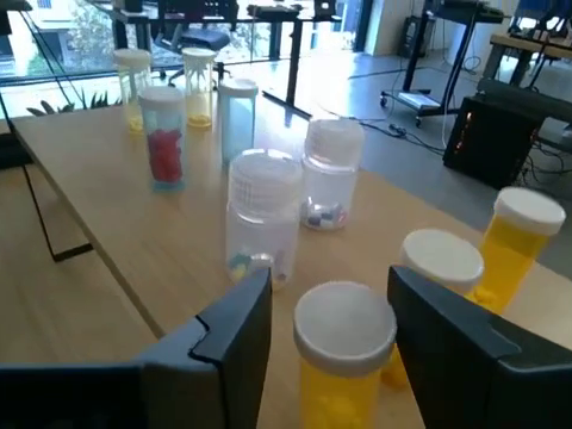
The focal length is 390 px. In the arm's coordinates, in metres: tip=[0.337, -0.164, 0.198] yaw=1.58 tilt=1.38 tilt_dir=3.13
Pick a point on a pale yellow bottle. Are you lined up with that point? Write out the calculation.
Pale yellow bottle: at (528, 215)
Going straight down, the gripper lands at: (311, 405)
Error right in the image ≈ 0.080 m
Error up in the image ≈ 0.049 m
Image right, in the arm's axes = (cos(yaw), sin(yaw)) = (cos(1.58), sin(1.58)) = (-0.009, 1.000)
Image up, in the arm's axes = (-sin(yaw), cos(yaw)) = (-1.000, -0.009)
Move = error right * image right + error up * image up = 0.080 * (-0.009, 1.000) + 0.049 * (-1.000, -0.009) = (-0.050, 0.080) m
New position = tip + move = (0.337, -0.164) + (-0.050, 0.080) = (0.287, -0.084) m
Length of the move = sqrt((-0.050)^2 + 0.080^2) = 0.094 m
Lined up (within 0.02 m)? 0.094 >= 0.02, so no
